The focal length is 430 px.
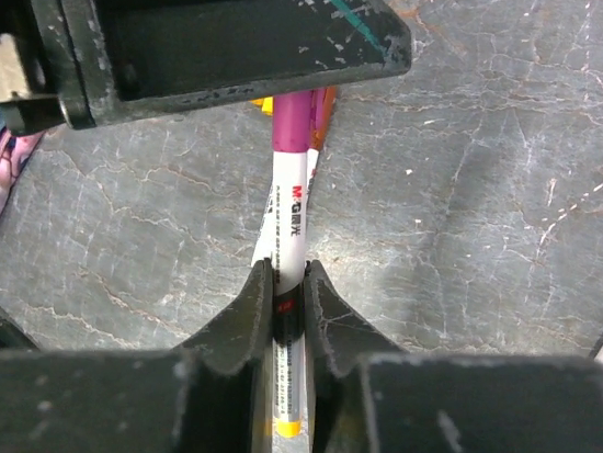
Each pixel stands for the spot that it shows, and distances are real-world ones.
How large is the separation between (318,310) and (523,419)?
2.75 inches

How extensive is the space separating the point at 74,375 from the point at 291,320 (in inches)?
4.05

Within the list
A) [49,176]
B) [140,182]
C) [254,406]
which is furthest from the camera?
[49,176]

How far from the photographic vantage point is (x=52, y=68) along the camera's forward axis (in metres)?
0.07

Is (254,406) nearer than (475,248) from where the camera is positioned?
Yes

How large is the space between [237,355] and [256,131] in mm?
201

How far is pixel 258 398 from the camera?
0.259ft

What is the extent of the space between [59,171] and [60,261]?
67mm

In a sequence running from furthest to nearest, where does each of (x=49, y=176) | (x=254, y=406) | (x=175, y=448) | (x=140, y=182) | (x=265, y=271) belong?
(x=49, y=176) → (x=140, y=182) → (x=265, y=271) → (x=254, y=406) → (x=175, y=448)

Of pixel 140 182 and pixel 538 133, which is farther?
pixel 140 182

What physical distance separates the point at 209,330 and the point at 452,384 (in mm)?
63

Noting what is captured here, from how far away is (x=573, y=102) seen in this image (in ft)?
0.65

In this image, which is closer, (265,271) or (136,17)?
(136,17)

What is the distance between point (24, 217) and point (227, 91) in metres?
0.30

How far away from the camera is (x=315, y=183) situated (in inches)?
9.42

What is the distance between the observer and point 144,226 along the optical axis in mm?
280

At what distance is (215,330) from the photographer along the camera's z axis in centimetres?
8.7

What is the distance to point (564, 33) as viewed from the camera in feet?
0.66

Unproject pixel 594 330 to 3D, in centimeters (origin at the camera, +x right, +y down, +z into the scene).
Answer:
(12.7, 4.5, 18.6)

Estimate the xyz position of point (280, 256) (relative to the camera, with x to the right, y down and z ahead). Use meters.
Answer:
(-0.006, 0.009, 0.130)

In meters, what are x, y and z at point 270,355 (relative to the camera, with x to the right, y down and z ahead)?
(-0.008, 0.033, 0.109)

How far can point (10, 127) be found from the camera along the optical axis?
80 millimetres

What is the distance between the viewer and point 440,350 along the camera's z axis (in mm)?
207
